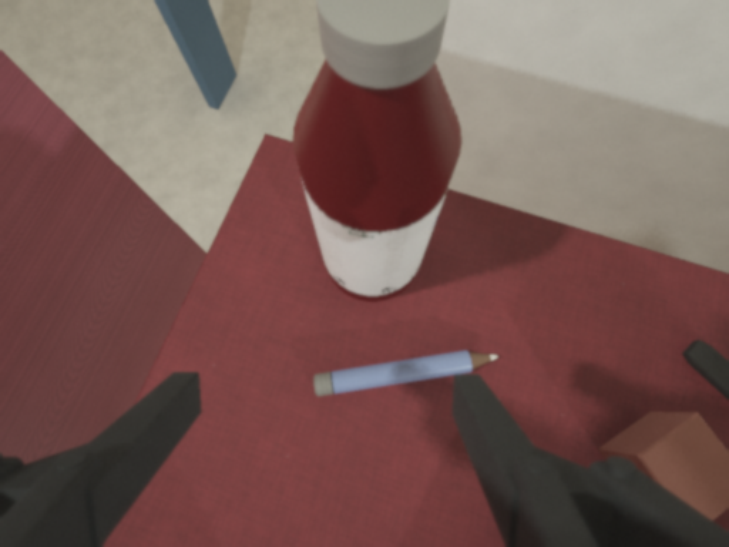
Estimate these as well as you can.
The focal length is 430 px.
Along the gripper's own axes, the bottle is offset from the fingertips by 0.01 m right, 0.07 m up and 0.01 m forward.
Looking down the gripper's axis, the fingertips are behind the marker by 0.10 m.
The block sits 0.17 m from the gripper's fingertips.
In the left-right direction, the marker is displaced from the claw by 0.03 m right.
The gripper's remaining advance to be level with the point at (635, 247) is 0.14 m.
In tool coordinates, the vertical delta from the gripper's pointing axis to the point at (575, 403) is 0.06 m down.
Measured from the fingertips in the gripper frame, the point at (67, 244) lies 0.29 m left, 0.00 m up and 0.33 m forward.
